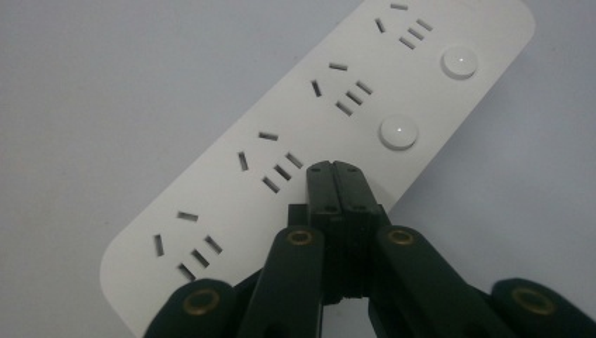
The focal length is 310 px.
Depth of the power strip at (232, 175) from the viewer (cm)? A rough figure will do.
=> Approx. 11 cm.
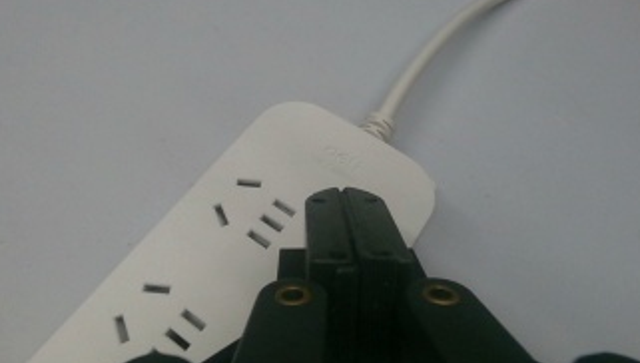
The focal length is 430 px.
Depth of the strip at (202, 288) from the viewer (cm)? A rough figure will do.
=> Approx. 12 cm.
